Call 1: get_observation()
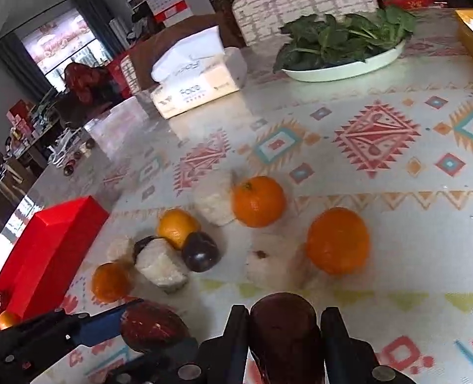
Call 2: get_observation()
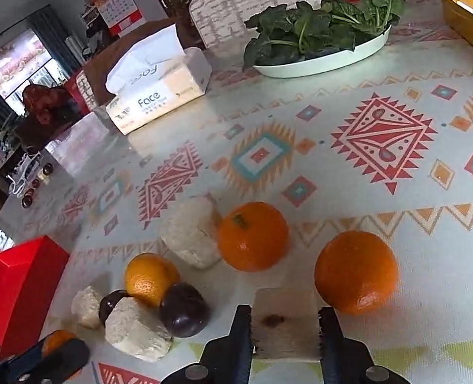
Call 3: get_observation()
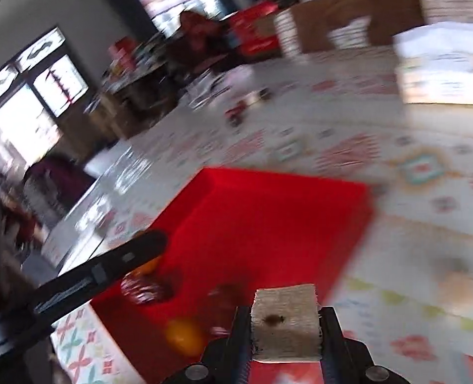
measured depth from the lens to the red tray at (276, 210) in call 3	324 mm
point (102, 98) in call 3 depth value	4205 mm
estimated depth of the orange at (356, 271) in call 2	105 mm
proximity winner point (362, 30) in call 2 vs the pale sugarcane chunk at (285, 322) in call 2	The pale sugarcane chunk at (285, 322) in call 2
